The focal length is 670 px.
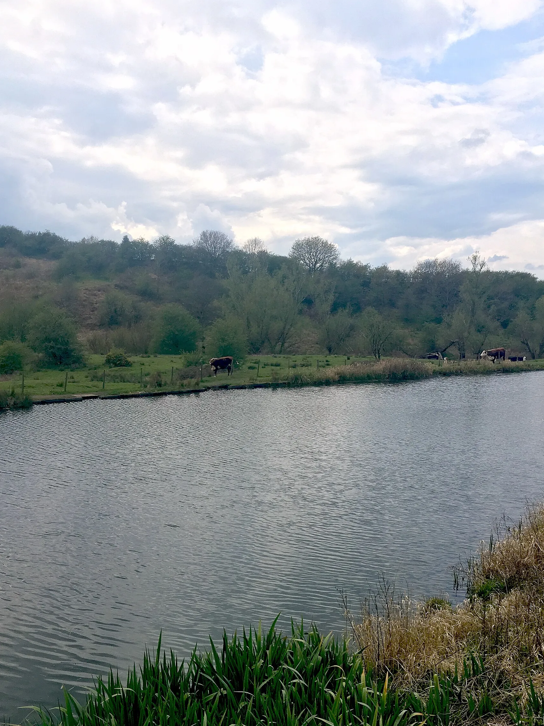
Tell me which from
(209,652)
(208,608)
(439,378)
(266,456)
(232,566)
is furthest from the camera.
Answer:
(439,378)

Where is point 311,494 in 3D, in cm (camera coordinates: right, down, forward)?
(101, 333, 1690)

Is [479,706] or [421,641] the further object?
[421,641]

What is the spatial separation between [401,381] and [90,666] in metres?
43.9

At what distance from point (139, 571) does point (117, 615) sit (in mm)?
1808

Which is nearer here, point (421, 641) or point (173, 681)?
point (173, 681)

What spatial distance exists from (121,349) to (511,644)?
51160 mm

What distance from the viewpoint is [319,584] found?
35.4 feet

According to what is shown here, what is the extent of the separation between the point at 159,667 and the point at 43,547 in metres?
7.77

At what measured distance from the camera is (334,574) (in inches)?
442

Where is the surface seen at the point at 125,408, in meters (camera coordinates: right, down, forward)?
(-7.55, 2.35, 34.48)

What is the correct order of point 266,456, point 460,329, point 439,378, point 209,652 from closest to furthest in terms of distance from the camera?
1. point 209,652
2. point 266,456
3. point 439,378
4. point 460,329

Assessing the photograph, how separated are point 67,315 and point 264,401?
112 feet

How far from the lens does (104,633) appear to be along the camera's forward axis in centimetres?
923

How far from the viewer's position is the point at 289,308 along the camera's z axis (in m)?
64.0

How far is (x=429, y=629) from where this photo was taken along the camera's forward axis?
7.61 m

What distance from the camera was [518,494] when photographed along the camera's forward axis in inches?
645

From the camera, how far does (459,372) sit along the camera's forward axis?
187 feet

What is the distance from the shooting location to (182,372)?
151 feet

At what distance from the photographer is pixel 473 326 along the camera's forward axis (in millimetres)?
74940

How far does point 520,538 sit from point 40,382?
3455 cm

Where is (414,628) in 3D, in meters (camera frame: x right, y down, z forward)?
(1.63, 3.04, 7.62)

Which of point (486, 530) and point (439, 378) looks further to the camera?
point (439, 378)
